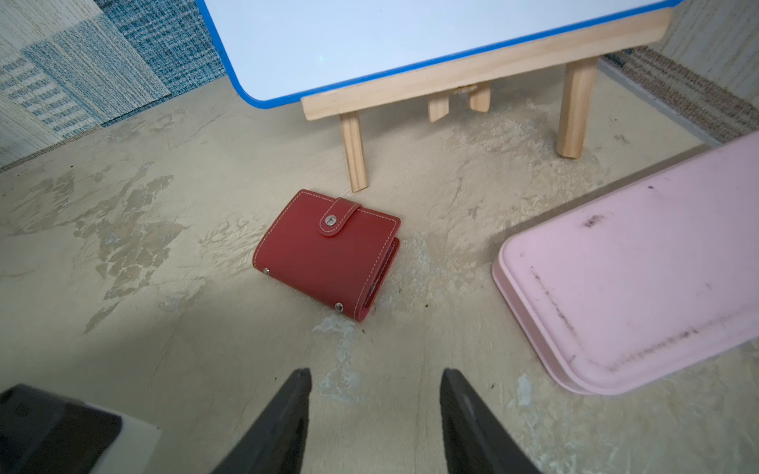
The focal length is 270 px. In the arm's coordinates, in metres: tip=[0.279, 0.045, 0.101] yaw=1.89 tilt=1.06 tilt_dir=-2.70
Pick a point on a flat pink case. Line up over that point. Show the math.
Flat pink case: at (640, 267)
Where the gripper would land: (406, 403)
Offset right in the image ≈ 0.138 m
Offset up in the image ≈ 0.059 m
Image right, in the arm's axes = (cos(yaw), sin(yaw)) = (cos(1.89), sin(1.89)) = (-0.314, 0.949)
Image up, in the arm's axes = (-sin(yaw), cos(yaw)) = (-0.949, -0.314)
Move = offset right × image right + offset up × image up = 0.138 × (-0.314, 0.949) + 0.059 × (-0.949, -0.314) = (-0.099, 0.112) m
New position = tip + move = (0.279, 0.045) + (-0.099, 0.112) = (0.180, 0.157) m
Length of the move = √((-0.099)² + 0.112²) = 0.149 m
Lined up to begin with (within 0.02 m)? 0.149 ≥ 0.02, so no
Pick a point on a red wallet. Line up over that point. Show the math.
Red wallet: at (328, 254)
Where the gripper would land: (406, 403)
Offset right in the image ≈ -0.052 m
Offset up in the image ≈ 0.093 m
Image right, in the arm's axes = (cos(yaw), sin(yaw)) = (cos(1.89), sin(1.89)) = (-0.314, 0.949)
Image up, in the arm's axes = (-sin(yaw), cos(yaw)) = (-0.949, -0.314)
Move = offset right × image right + offset up × image up = -0.052 × (-0.314, 0.949) + 0.093 × (-0.949, -0.314) = (-0.072, -0.079) m
New position = tip + move = (0.279, 0.045) + (-0.072, -0.079) = (0.207, -0.034) m
Length of the move = √((-0.072)² + (-0.079)²) = 0.107 m
Lined up to begin with (within 0.02 m)? 0.107 ≥ 0.02, so no
